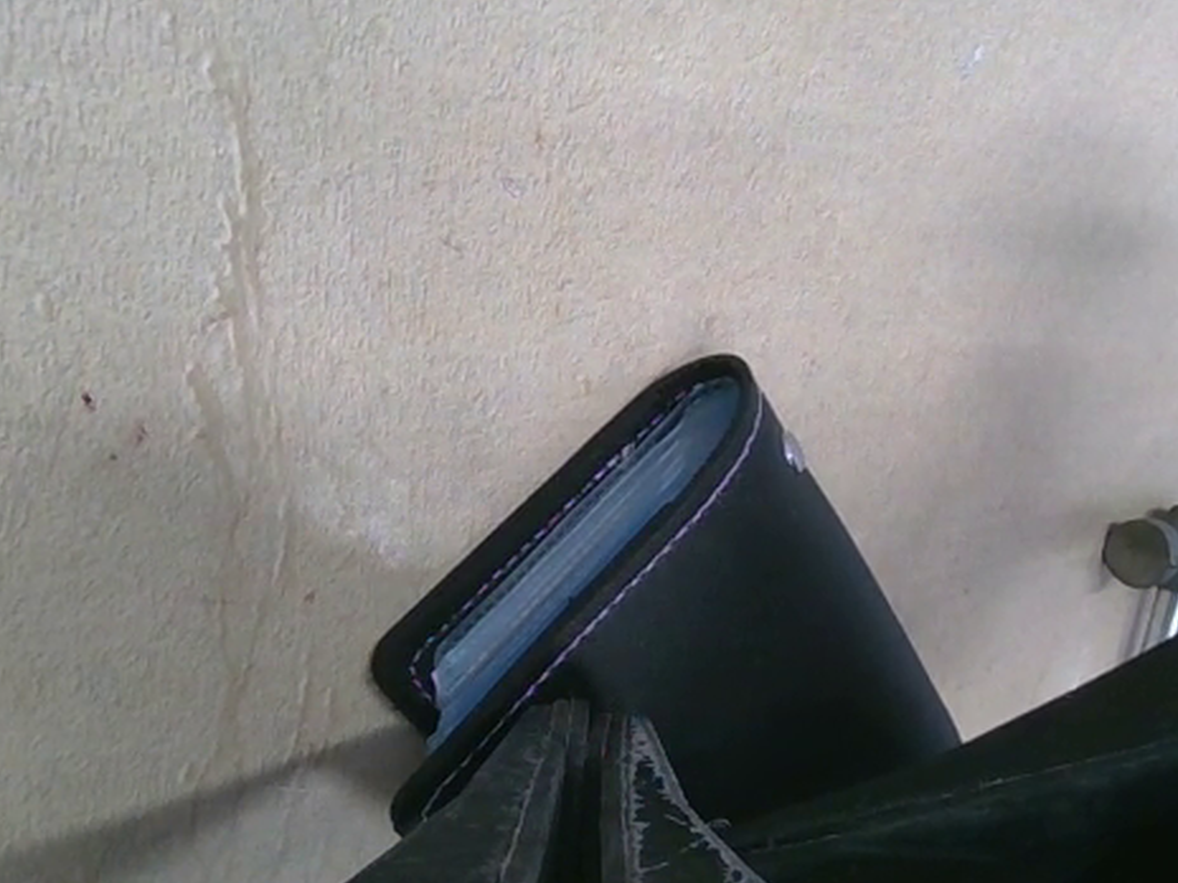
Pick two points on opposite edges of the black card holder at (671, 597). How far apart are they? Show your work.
Actual span: about 8.4 cm
Edges: (405, 784), (849, 538)
Span in the image = sqrt((849 - 405)^2 + (784 - 538)^2) = 508 px
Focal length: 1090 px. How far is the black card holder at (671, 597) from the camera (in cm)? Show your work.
Depth = focal length * actual span / span in the image = 1090 * 8.4 / 508 = 18.0 cm
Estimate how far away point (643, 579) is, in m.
0.162
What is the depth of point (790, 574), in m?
0.178
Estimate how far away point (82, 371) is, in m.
0.114
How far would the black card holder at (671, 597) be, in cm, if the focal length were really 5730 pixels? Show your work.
Depth = focal length * actual span / span in the image = 5730 * 8.4 / 508 = 94.7 cm
